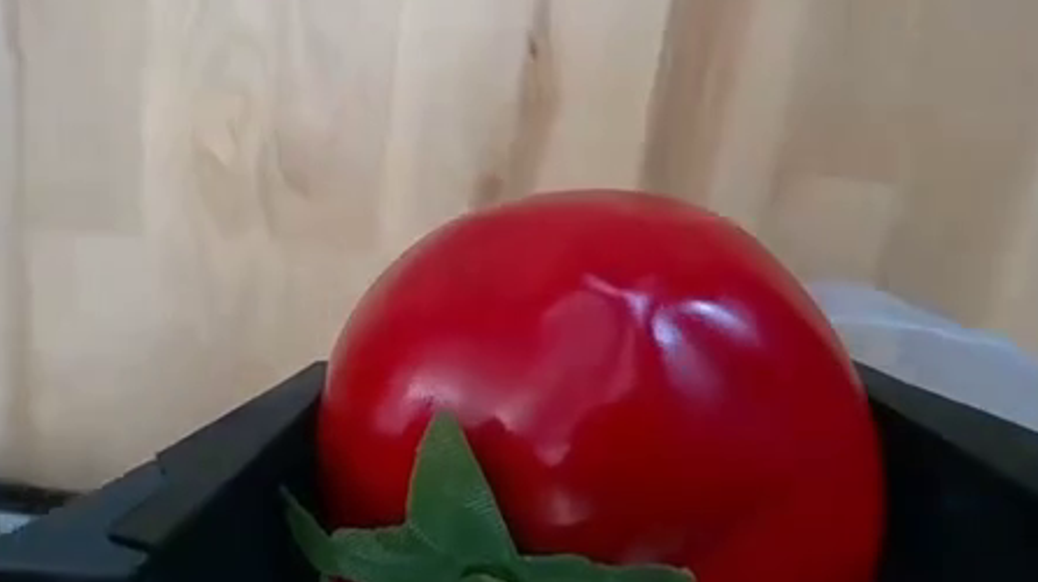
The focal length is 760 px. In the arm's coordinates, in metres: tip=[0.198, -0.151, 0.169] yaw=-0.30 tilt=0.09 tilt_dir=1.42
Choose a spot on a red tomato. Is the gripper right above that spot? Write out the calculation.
Red tomato: at (601, 424)
Spot straight below the gripper: (571, 402)
Gap right in the image ~ 0.000 m
Gap up in the image ~ 0.015 m, after correcting for the viewing angle (in raw pixels, the point is below the landing spot)
Image right, in the arm's axes = (cos(yaw), sin(yaw)) = (cos(-0.30), sin(-0.30)) = (0.955, -0.296)
Image up, in the arm's axes = (-sin(yaw), cos(yaw)) = (0.296, 0.955)
Move = gap right * image right + gap up * image up = 0.000 * (0.955, -0.296) + 0.015 * (0.296, 0.955) = (0.004, 0.014) m
New position = tip + move = (0.198, -0.151) + (0.004, 0.014) = (0.202, -0.137) m
Distance to move = sqrt(0.004**2 + 0.014**2) = 0.015 m
Lined up (within 0.02 m)? 0.015 < 0.02, so yes
